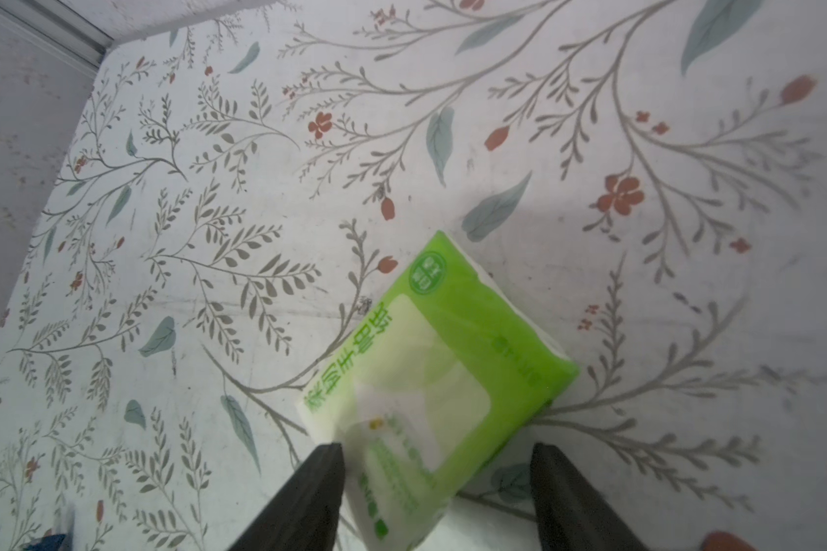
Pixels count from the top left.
Prompt: How far into the scene is the lone green pack near column 443, row 357, counting from the camera?
Response: 8.7cm or so.

Prompt: Do you know how wide the lone green pack near column 443, row 357 is?
Response: Probably around 6.3cm.

